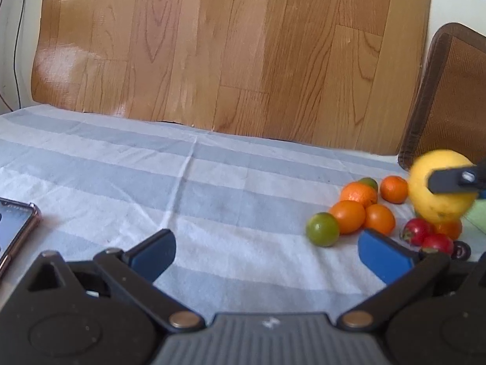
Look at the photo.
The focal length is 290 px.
[request] How far away from the viewer does the brown cushion sit in centimeters? Reply in plain English.
[reply] Close to 48.7 cm.
[request] will need to grip the green fruit, how wide is it
Use centimeters. Reply in plain English.
[reply] It measures about 2.8 cm.
[request] What's the z-distance of the green fruit from the camera in centimeters? Reply in plain English.
[reply] 22.2 cm or so.
[request] How far into the scene is the wood-pattern board, counting from the camera in centimeters? Reply in plain English.
[reply] Around 44.1 cm.
